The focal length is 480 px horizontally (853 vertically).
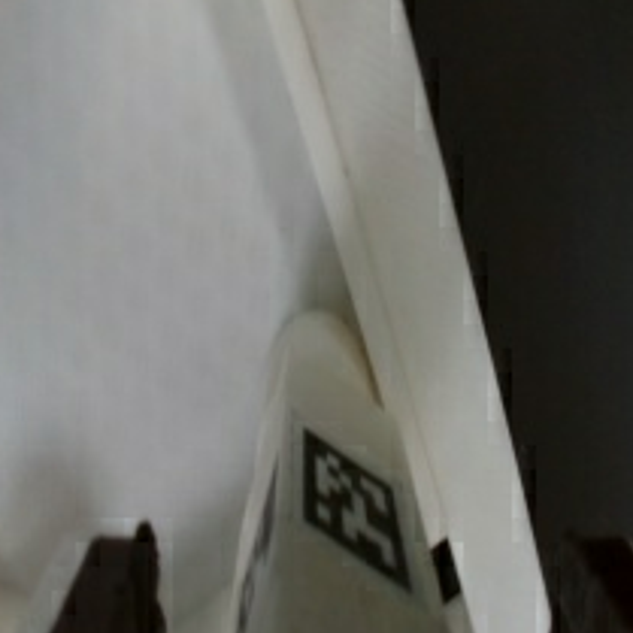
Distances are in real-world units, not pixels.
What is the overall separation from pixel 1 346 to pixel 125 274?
4.0 centimetres

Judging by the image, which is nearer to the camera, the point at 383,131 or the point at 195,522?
the point at 383,131

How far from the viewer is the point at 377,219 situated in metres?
0.115

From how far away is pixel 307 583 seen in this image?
0.070m

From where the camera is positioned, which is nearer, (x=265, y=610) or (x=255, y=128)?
(x=265, y=610)

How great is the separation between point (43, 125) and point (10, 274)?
1.07 inches

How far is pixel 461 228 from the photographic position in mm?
144

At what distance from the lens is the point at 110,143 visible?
13.6 centimetres

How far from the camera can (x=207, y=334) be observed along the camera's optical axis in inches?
5.73

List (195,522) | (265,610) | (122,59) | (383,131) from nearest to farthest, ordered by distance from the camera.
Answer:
(265,610) → (383,131) → (122,59) → (195,522)

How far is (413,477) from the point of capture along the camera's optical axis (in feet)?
0.415

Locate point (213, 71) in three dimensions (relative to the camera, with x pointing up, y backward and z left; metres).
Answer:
(0.038, -0.133, 0.028)

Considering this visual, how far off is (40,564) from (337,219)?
0.119 metres

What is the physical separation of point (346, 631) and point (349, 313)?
0.082 m

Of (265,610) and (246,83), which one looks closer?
(265,610)

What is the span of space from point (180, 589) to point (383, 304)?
0.298ft

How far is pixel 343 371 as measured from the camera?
0.422ft

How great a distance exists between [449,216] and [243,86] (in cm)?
6.0

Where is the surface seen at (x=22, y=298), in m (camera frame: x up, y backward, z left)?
(0.003, -0.142, 0.086)

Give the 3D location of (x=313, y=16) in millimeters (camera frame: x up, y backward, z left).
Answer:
(38, -107, 1)

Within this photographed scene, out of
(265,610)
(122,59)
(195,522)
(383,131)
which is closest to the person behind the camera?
(265,610)

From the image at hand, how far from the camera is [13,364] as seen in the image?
145 millimetres

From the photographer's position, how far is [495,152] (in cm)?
14.1
